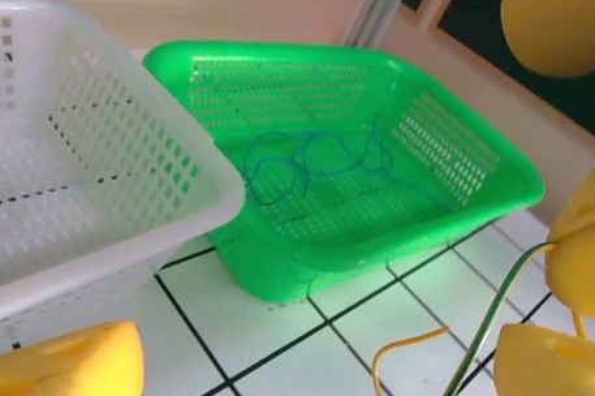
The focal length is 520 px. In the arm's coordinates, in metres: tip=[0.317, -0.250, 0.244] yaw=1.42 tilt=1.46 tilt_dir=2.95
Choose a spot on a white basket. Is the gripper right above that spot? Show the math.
White basket: pixel (56, 177)
Spot straight below the gripper: below the image
Error right in the image ≈ -0.132 m
Error up in the image ≈ 0.271 m
Image right, in the arm's axes = (cos(yaw), sin(yaw)) = (cos(1.42), sin(1.42)) = (0.150, 0.989)
Image up, in the arm's axes = (-sin(yaw), cos(yaw)) = (-0.989, 0.150)
Move = error right × image right + error up × image up = -0.132 × (0.150, 0.989) + 0.271 × (-0.989, 0.150) = (-0.288, -0.090) m
Goal = tip + move = (0.317, -0.250) + (-0.288, -0.090) = (0.029, -0.340) m
Distance to move = √((-0.288)² + (-0.090)²) = 0.302 m
Lined up (within 0.02 m)? 0.302 ≥ 0.02, so no
